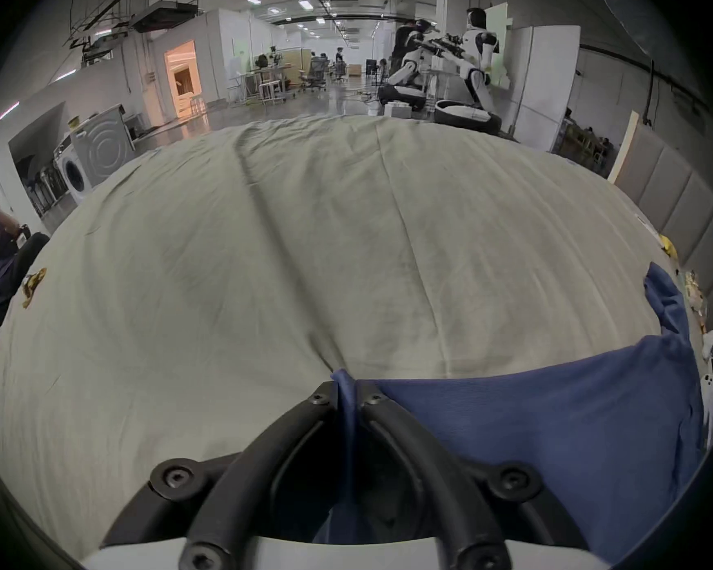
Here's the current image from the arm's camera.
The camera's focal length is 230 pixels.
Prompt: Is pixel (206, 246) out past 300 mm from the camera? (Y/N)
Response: N

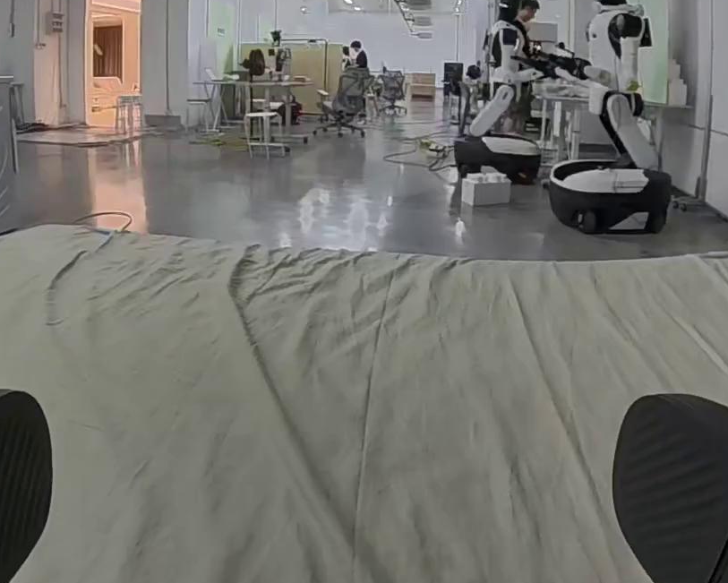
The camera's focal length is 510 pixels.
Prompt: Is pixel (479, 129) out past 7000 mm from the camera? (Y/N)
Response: N

